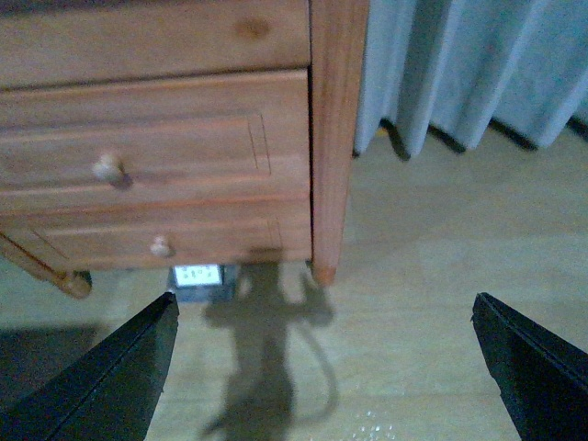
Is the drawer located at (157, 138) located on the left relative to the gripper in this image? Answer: Yes.
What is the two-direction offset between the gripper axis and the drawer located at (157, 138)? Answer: Shift 12.5 centimetres to the left and 2.2 centimetres down.
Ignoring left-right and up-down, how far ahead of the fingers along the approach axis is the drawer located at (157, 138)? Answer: 23.0 centimetres or so.
